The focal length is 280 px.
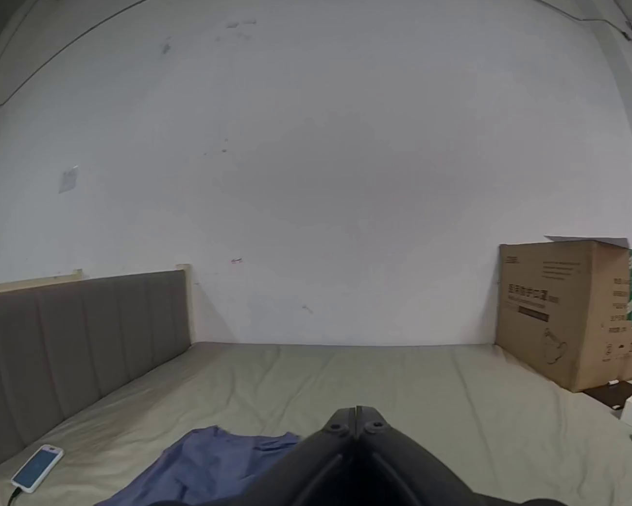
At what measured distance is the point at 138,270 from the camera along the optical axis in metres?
1.331

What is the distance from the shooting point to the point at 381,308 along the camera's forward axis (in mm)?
1192

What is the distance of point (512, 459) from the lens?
1.103 feet

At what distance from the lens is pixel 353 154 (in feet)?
4.016

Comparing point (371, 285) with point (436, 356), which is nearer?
point (436, 356)

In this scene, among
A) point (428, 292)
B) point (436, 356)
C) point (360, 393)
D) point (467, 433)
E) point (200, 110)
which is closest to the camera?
point (467, 433)

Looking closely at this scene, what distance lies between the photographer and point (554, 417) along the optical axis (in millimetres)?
427

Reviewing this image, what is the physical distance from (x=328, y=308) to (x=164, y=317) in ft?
2.340

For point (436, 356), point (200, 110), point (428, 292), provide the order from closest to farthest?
point (436, 356) < point (428, 292) < point (200, 110)

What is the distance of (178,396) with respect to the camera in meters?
0.676

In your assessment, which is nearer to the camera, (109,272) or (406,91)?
(406,91)

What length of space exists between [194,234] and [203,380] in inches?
29.15

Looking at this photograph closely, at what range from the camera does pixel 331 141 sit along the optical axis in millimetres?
1237

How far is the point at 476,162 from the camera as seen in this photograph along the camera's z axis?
115.7 cm

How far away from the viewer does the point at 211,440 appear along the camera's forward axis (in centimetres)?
46.4

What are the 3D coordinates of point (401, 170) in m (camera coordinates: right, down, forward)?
(0.376, -0.386, 1.199)

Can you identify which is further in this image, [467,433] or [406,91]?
[406,91]

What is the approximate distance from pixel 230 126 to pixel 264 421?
1.308 meters

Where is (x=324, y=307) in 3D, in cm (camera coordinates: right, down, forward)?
(3.7, 24.3, 121.9)

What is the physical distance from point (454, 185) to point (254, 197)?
0.930 m

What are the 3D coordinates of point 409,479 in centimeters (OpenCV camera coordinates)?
(2.4, 6.1, 5.4)

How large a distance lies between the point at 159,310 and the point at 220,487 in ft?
2.711

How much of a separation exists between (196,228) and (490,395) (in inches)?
54.78
